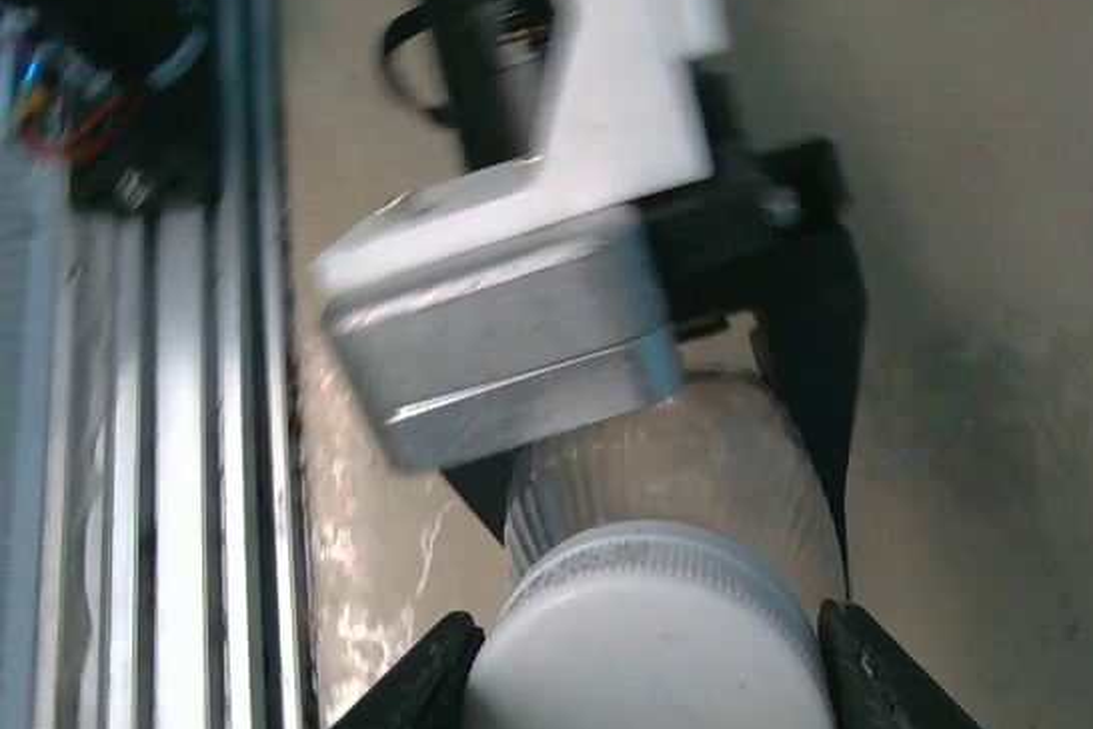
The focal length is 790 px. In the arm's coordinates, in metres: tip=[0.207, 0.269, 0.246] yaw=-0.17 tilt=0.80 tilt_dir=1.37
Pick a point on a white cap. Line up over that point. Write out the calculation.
White cap: at (647, 713)
Where the gripper would land: (653, 647)
Error right in the picture ≈ -0.001 m
Error up in the picture ≈ -0.006 m
Picture right, in the arm's axes = (cos(yaw), sin(yaw)) = (cos(-0.17), sin(-0.17)) = (0.986, -0.169)
Picture up, in the arm's axes = (-sin(yaw), cos(yaw)) = (0.169, 0.986)
Move = error right × picture right + error up × picture up = -0.001 × (0.986, -0.169) + (-0.006) × (0.169, 0.986) = (-0.002, -0.006) m
Target = tip + move = (0.207, 0.269) + (-0.002, -0.006) = (0.205, 0.263) m
Distance to move = √((-0.002)² + (-0.006)²) = 0.006 m
Lined up before moving (within 0.02 m)? 0.006 < 0.02, so yes
